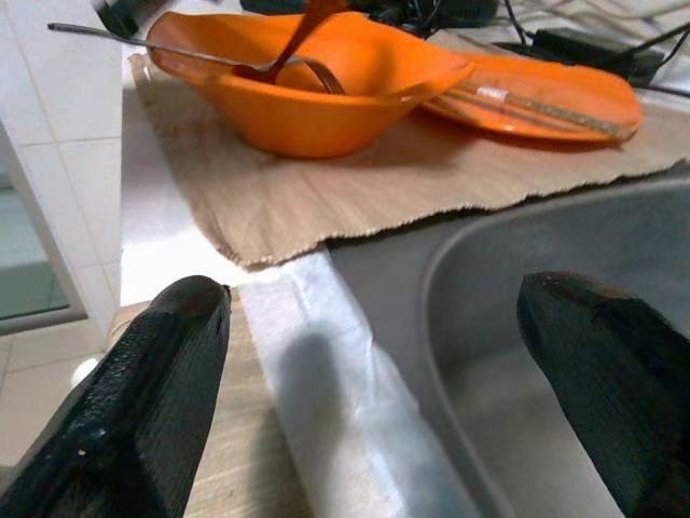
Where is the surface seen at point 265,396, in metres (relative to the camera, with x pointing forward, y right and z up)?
(0.131, -0.024, -0.043)

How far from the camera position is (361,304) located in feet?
0.551

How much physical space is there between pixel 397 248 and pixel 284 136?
0.093 metres

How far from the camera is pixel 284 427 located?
12.3 centimetres

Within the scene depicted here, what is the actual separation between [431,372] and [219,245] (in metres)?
0.104

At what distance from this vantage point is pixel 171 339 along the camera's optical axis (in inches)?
2.76

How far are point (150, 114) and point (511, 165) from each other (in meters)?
0.250

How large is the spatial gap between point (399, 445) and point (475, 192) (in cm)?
15.8

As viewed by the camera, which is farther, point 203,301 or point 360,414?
point 360,414

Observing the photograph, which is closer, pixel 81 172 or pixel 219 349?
pixel 219 349

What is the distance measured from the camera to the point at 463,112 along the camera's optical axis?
0.315m

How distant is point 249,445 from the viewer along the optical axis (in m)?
0.118

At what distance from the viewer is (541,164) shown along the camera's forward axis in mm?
280

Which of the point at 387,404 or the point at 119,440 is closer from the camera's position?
the point at 119,440

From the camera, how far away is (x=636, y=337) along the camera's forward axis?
0.068 metres

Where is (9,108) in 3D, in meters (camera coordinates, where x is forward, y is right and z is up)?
(0.740, -0.577, 0.250)

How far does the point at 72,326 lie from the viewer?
1.081m
